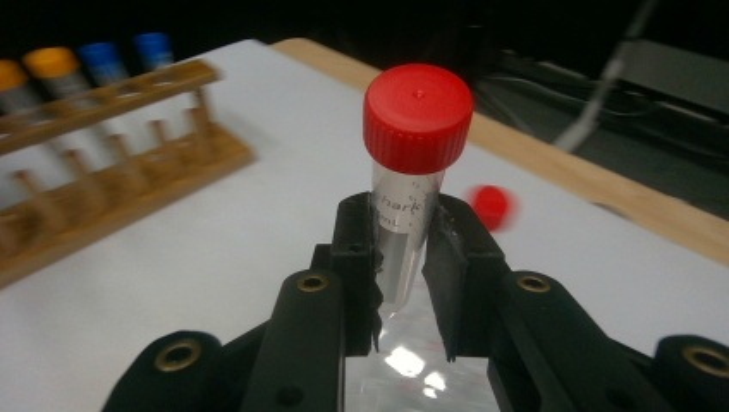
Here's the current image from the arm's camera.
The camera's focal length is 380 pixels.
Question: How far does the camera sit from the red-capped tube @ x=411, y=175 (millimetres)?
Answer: 67 millimetres

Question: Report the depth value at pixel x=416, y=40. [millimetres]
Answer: 1477 millimetres

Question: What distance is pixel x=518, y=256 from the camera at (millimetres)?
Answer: 307 millimetres

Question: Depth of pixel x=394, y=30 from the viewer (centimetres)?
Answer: 146.8 centimetres

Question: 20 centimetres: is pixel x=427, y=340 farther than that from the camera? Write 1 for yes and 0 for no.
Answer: 1

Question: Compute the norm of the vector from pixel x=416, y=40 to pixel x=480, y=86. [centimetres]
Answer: 51.8 centimetres

